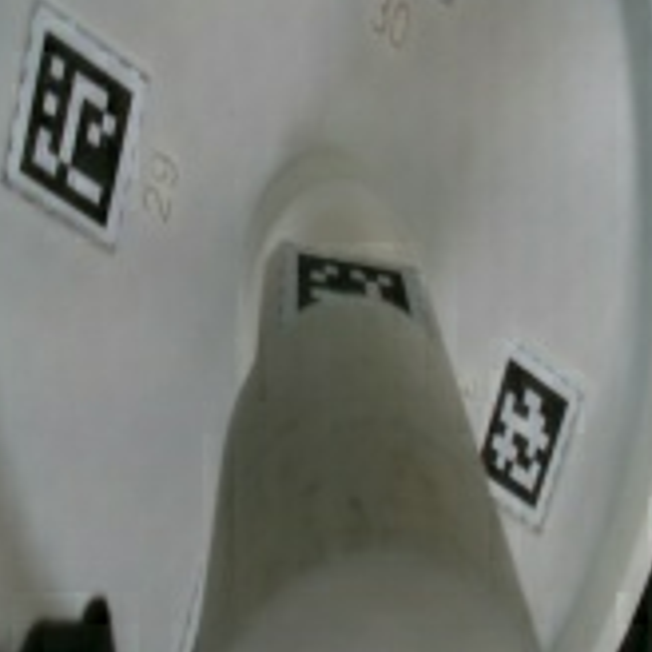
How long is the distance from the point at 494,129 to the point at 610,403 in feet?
0.18

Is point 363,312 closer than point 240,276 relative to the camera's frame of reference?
Yes

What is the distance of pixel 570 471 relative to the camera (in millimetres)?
176

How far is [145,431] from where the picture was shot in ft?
0.52

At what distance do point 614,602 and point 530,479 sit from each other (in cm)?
2.9

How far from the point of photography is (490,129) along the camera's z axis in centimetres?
15.9

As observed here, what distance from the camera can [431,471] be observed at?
6.8 cm

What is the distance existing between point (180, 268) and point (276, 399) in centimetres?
7.9

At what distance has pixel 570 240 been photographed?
0.17 metres

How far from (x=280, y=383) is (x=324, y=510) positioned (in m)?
0.02

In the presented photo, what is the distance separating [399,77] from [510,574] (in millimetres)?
100

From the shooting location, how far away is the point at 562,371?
171 millimetres

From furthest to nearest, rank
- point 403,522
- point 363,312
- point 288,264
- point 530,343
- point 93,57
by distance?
point 530,343 → point 93,57 → point 288,264 → point 363,312 → point 403,522

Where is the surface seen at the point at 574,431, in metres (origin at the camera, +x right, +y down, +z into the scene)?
(0.069, 0.017, 0.174)

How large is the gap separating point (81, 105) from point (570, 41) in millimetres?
118

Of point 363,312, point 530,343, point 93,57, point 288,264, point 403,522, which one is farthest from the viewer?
point 530,343

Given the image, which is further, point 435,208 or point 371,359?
point 435,208

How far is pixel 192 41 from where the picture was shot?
0.477 ft

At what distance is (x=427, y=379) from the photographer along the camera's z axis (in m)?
0.08

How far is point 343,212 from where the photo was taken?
145 mm

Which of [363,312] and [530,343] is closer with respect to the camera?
[363,312]

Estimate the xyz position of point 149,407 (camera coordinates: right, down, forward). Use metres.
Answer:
(-0.044, 0.011, 0.157)

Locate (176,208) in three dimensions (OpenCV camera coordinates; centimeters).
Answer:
(-3.6, -1.6, 15.1)
